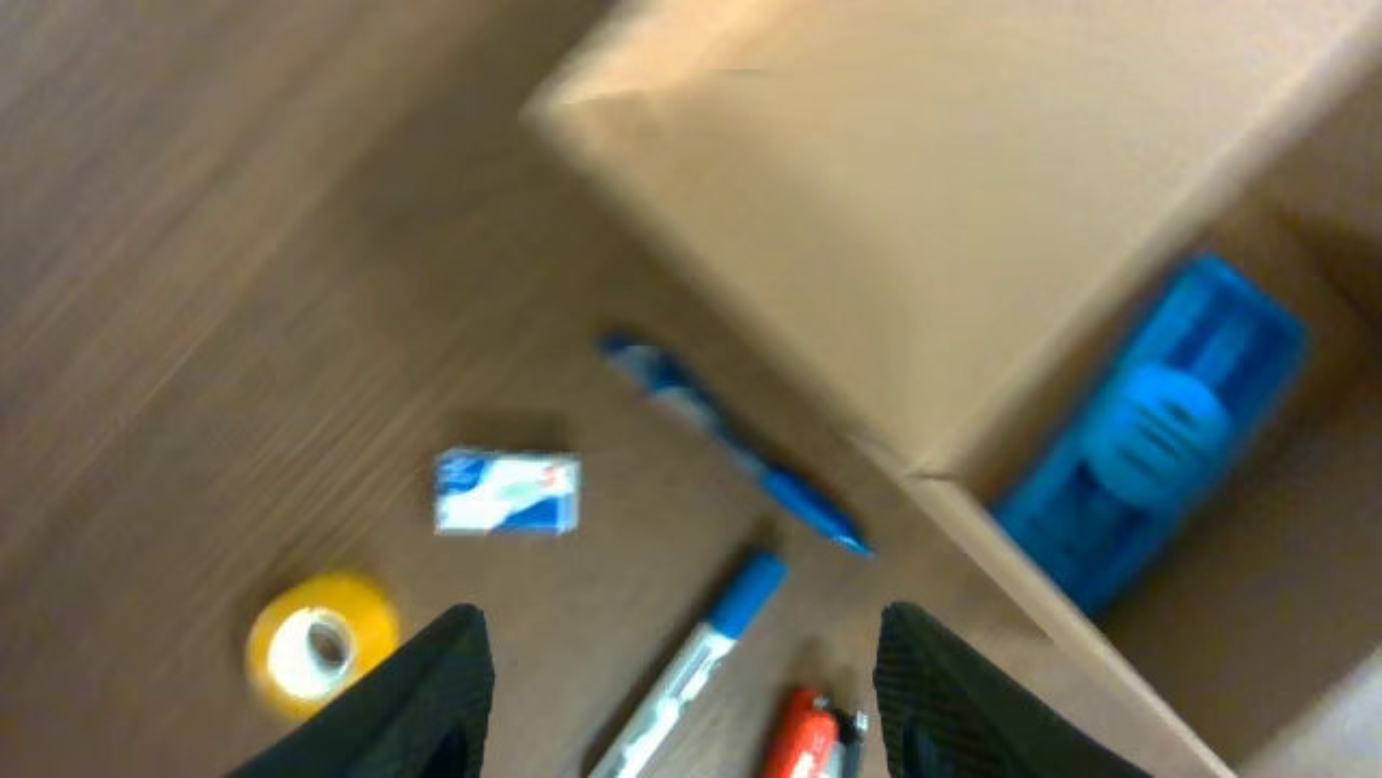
> Set the gripper width for the small white-and-blue box seen at (506, 493): how wide is it?
1.2 inches
> Whats the length of the small white-and-blue box seen at (506, 493)
I make the small white-and-blue box seen at (506, 493) about 2.2 inches.
